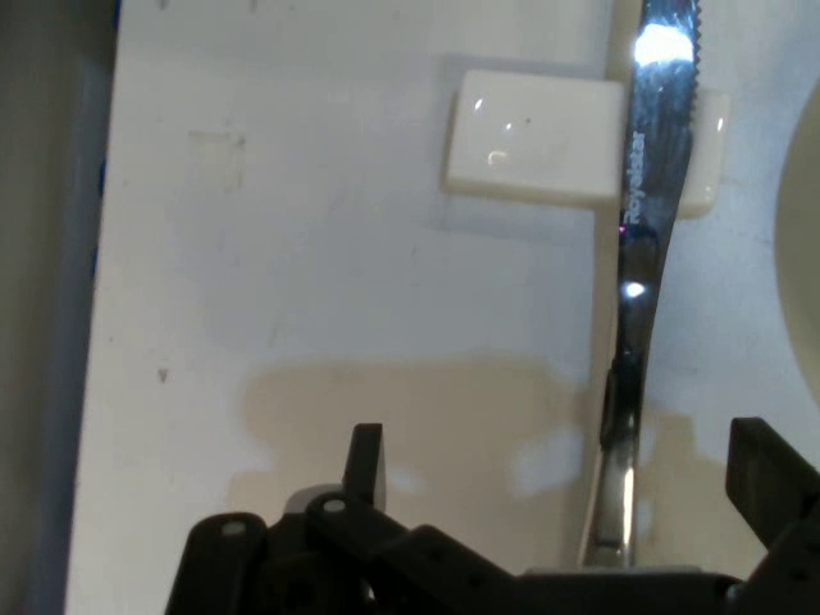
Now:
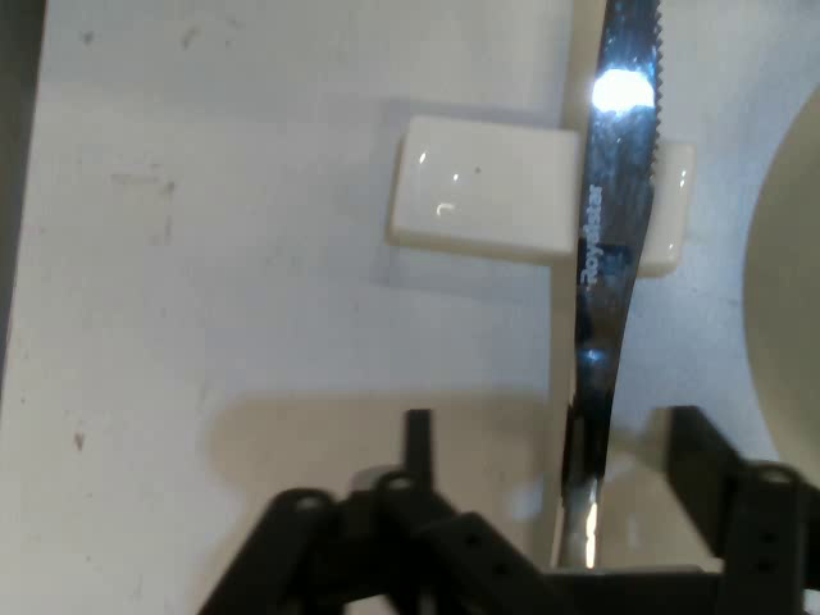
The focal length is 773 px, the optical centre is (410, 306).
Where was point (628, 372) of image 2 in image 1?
[666, 307]
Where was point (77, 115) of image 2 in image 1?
[154, 77]
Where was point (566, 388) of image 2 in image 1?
[609, 323]
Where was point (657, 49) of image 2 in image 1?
[696, 4]
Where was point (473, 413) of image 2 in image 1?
[522, 346]
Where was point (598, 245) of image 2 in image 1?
[641, 188]
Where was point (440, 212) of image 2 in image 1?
[491, 159]
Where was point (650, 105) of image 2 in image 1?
[689, 57]
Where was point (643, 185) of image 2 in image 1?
[683, 131]
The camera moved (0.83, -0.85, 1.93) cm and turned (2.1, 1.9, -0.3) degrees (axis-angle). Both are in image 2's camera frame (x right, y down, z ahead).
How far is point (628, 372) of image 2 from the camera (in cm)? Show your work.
Same point in image 1: (666, 307)
Lens distortion: small
With the camera's turn undone = (666, 307) rotated by (-2.1, -1.9, 0.3) degrees = (638, 336)
Disparity in y = 336 − 372 = -36 px
Pixels from centre = 336 − 306 = 30 px
Depth = (focal length × move down − pixels from centre × move ahead) ÷ disparity = (773 × (-0.85) − 30 × 1.93) ÷ (-36) = (-657.05 − 57.9) ÷ (-36) = -714.95 ÷ (-36) = 19.9 cm
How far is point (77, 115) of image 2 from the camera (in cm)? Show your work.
Same point in image 1: (154, 77)
Lens distortion: small
With the camera's turn undone = (154, 77) rotated by (-2.1, -1.9, 0.3) degrees = (129, 104)
Disparity in x = 129 − 77 = 52 px
Pixels from centre = 129 − 410 = -281 px
Depth = (focal length × move right − pixels from centre × move ahead) ÷ disparity = (773 × 0.83 − (-281) × 1.93) ÷ 52 = (641.59 − (-542.33)) ÷ 52 = 1183.92 ÷ 52 = 22.8 cm
